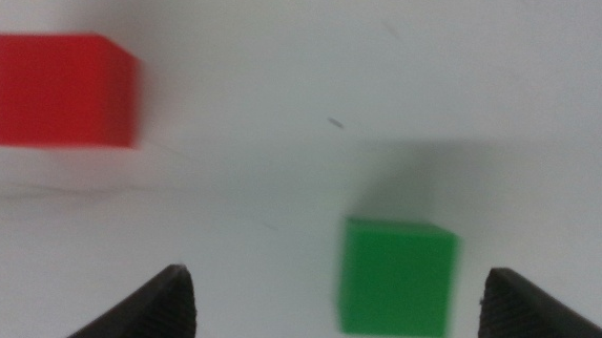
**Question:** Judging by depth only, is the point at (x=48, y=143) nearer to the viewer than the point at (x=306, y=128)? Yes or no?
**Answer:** Yes.

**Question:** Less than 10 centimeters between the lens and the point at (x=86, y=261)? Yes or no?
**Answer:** No.

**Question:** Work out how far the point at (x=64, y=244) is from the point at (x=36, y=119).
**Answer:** About 8.9 centimeters apart.

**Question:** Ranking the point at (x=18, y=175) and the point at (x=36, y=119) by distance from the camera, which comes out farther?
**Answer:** the point at (x=18, y=175)

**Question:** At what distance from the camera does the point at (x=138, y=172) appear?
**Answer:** 26.0 centimeters from the camera.

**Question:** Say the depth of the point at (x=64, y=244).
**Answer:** About 25.7 centimeters.

